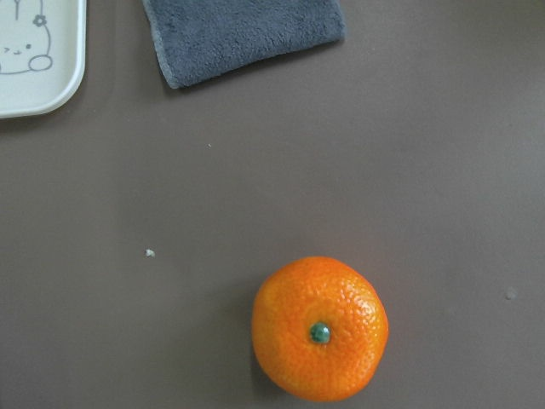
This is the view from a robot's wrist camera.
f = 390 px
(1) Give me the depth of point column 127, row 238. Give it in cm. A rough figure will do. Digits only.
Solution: 26
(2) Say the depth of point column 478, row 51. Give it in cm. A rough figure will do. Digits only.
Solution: 25
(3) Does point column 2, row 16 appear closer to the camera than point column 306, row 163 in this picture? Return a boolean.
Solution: false
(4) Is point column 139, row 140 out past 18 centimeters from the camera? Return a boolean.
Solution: true
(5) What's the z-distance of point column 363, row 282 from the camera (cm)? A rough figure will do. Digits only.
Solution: 20
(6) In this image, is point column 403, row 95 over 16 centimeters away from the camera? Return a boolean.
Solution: true
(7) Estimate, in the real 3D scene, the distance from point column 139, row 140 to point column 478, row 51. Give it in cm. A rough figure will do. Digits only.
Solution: 23
